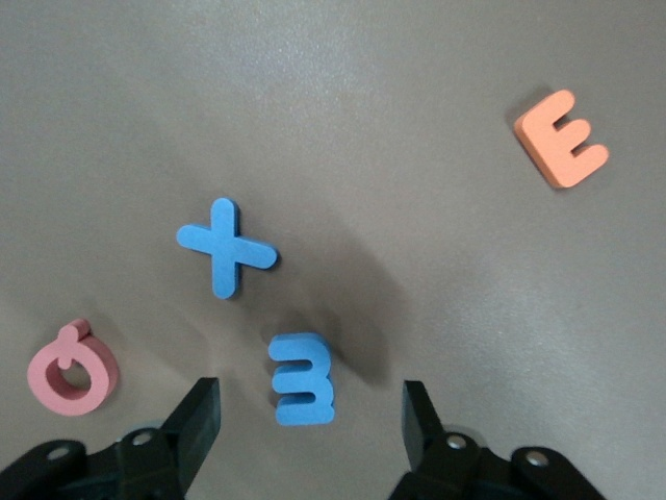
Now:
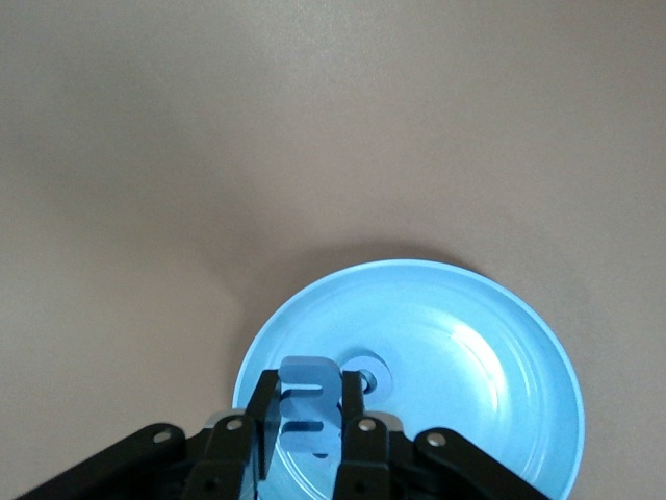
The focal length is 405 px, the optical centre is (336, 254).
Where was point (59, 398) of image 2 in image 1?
out of view
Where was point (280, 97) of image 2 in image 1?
out of view
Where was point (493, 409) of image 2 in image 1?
out of view
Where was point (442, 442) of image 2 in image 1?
on the gripper
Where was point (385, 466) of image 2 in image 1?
on the gripper
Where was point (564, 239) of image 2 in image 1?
out of view
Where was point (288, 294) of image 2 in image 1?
out of view
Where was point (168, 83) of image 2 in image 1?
out of view
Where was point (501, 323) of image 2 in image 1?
out of view
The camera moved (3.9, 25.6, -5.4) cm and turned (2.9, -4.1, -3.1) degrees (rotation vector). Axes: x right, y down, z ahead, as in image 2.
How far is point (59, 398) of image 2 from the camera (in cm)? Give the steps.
In image 1: out of view, so can't triangulate
Estimated depth ≈ 26.9 cm
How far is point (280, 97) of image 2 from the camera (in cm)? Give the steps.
In image 1: out of view, so can't triangulate
Estimated depth ≈ 23.3 cm
